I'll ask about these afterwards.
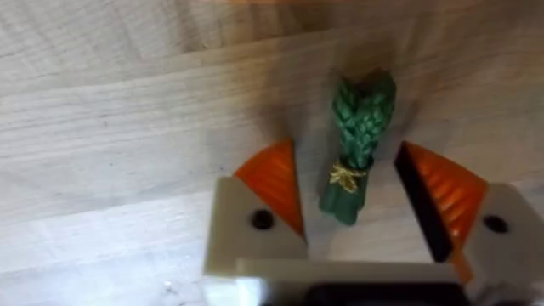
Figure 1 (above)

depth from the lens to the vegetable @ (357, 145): 179 mm
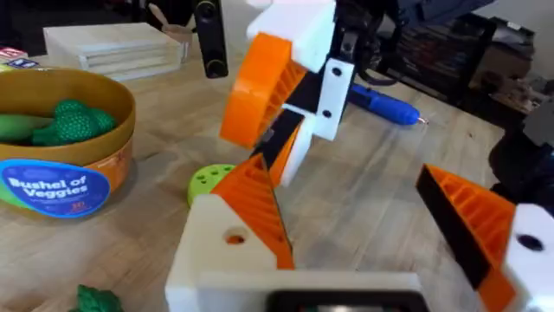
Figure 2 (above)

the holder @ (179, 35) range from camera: 617 mm
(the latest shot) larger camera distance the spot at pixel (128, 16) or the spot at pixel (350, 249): the spot at pixel (128, 16)
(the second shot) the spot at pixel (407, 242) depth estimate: 400 mm
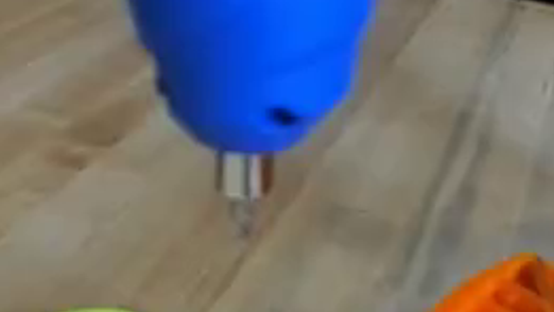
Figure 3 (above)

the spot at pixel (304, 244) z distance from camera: 472 mm
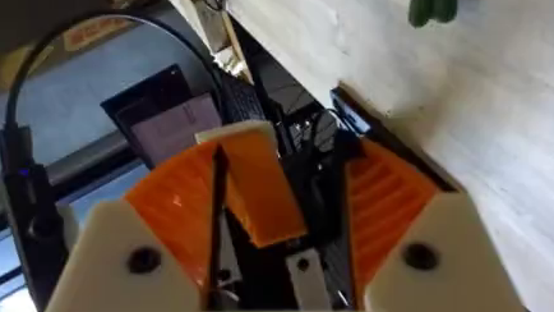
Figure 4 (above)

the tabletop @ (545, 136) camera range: 261 mm
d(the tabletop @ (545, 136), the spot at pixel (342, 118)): 285 mm
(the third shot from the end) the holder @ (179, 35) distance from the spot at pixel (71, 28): 180 mm
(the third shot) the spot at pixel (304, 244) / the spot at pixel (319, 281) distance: 34 mm
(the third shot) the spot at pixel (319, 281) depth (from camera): 444 mm
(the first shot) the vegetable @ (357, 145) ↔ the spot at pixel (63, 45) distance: 151 mm
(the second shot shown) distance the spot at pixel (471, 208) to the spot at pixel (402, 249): 281 mm
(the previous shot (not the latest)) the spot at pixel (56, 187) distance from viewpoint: 513 mm
